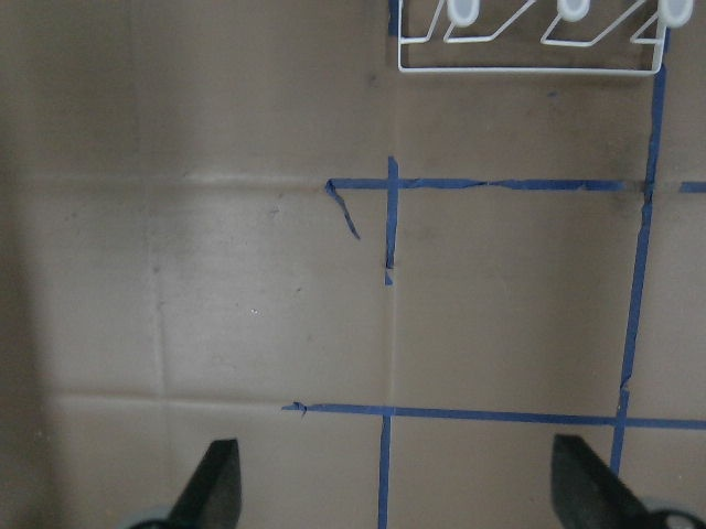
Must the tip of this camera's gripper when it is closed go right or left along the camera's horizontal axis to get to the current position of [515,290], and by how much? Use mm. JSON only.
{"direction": "right", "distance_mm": 146}

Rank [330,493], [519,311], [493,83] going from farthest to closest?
[330,493]
[519,311]
[493,83]

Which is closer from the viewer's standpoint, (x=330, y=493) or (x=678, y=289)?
(x=678, y=289)

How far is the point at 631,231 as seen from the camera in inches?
19.02

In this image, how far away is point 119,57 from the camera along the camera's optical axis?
0.494 meters

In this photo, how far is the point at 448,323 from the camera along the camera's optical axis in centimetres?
51.6

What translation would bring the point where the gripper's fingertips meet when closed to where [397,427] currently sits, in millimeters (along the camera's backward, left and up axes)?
(-382, -33, -114)

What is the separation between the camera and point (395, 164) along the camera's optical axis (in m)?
0.491

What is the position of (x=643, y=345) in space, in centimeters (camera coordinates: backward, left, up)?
(-50.3, -28.3, -8.0)

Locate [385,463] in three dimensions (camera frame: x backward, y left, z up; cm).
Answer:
(-55.2, -3.2, -21.4)

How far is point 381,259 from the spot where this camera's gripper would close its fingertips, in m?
0.356

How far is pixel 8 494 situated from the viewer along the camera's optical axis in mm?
606

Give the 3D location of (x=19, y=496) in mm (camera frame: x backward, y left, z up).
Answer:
(-605, 400, -277)

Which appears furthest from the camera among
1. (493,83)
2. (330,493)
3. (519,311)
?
(330,493)

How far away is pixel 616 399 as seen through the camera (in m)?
0.516

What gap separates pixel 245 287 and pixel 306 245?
78 mm

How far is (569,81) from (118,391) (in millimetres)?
558

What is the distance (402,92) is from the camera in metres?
0.477

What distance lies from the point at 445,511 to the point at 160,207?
0.442 metres

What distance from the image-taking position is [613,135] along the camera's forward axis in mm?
468

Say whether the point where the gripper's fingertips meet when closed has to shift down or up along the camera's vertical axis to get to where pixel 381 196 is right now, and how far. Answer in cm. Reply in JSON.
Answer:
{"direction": "up", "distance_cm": 12.4}

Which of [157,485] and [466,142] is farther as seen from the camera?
[157,485]

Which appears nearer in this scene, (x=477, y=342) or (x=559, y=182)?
(x=559, y=182)

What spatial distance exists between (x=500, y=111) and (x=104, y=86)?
0.382 meters

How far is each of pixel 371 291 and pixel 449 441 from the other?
0.181 metres

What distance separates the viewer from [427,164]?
19.22 inches

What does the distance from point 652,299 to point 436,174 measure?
0.241 meters
